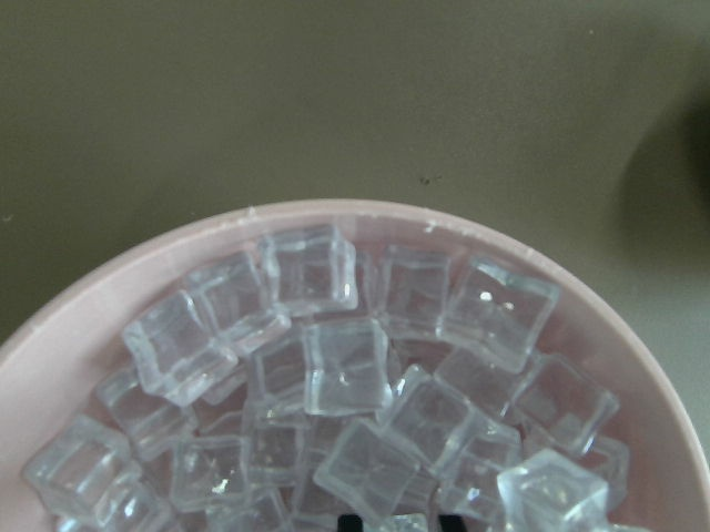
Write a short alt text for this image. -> Transparent cubes piled in a light pink round container, seen from above.
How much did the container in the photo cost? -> Can't tell from the photo.
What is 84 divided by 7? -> 12
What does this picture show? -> A round, pale pink container filled with clear cubes sits on a plain grayish surface.
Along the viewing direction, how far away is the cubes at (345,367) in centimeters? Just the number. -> 14.6
